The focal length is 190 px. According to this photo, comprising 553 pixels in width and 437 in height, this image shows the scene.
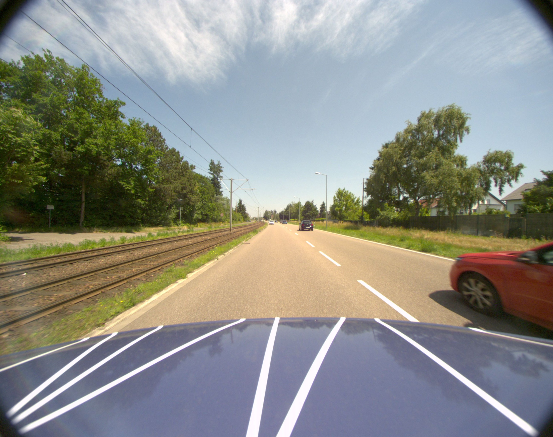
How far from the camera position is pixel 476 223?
17.6 metres

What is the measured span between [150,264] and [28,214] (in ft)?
79.1

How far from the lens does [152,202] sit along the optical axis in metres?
28.1

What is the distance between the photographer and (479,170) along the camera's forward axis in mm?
21756

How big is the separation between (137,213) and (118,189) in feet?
12.4

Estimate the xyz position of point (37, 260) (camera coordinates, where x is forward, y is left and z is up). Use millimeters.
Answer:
(7842, 9678, -1606)

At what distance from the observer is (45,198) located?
21.2m

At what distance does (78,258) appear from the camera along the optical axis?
28.0 ft

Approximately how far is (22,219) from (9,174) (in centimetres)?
1233

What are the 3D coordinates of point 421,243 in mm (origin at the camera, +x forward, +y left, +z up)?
(12721, -9400, -1488)

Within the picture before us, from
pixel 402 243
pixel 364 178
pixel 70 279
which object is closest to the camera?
pixel 70 279

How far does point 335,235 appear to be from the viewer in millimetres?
19801

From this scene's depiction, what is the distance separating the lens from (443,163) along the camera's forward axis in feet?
65.9

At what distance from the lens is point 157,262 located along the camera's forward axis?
8173mm

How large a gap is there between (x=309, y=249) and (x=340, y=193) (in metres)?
49.4

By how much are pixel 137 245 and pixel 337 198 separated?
181 ft

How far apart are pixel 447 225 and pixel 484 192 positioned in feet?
14.7

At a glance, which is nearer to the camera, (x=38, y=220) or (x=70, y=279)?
(x=70, y=279)

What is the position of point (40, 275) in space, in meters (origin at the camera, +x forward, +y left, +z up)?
(5.96, 7.28, -1.68)

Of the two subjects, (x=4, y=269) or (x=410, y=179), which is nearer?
(x=4, y=269)

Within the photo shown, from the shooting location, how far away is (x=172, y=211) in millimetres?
30988

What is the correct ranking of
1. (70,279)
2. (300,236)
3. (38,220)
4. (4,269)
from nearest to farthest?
(70,279) → (4,269) → (300,236) → (38,220)

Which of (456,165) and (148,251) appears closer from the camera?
(148,251)
